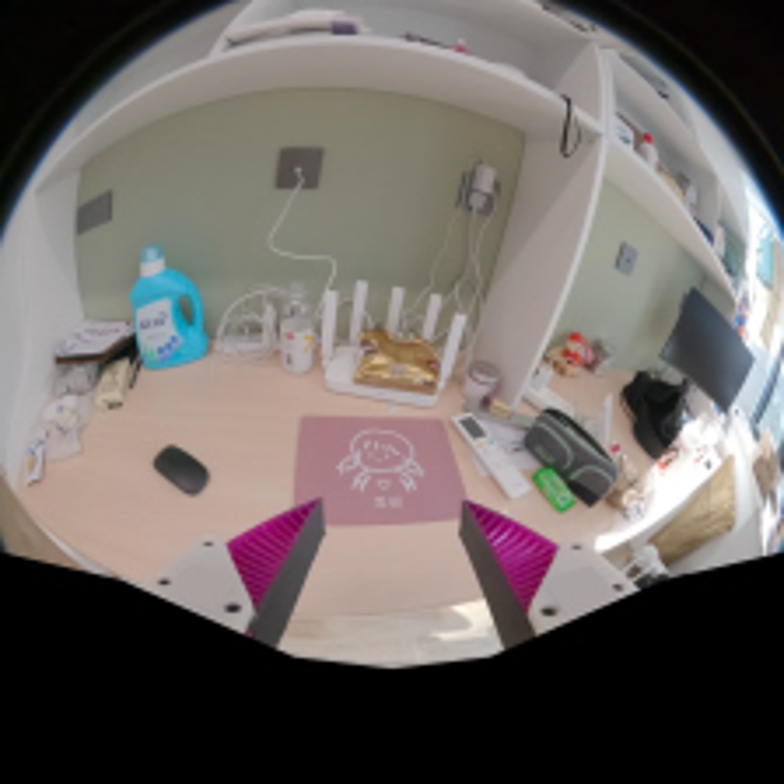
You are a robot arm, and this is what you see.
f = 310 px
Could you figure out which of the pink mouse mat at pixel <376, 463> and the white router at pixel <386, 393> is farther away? the white router
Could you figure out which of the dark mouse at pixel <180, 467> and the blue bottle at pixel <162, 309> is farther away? the blue bottle
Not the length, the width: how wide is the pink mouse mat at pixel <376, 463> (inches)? 10.1 inches
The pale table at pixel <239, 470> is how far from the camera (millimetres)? 416 millimetres
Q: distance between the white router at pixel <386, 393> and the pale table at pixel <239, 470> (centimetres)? 30.0 centimetres
